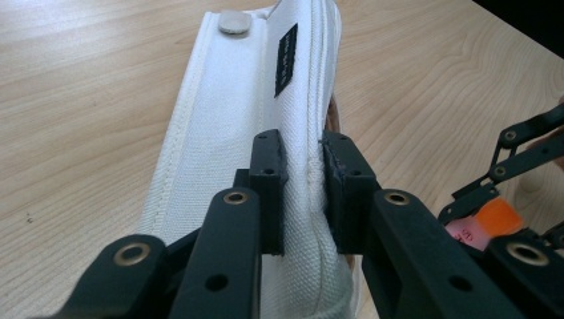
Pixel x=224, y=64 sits 22.0 centimetres from the camera.
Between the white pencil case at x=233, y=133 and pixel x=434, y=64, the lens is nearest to the white pencil case at x=233, y=133.
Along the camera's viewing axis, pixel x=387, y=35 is 33.2 centimetres out.
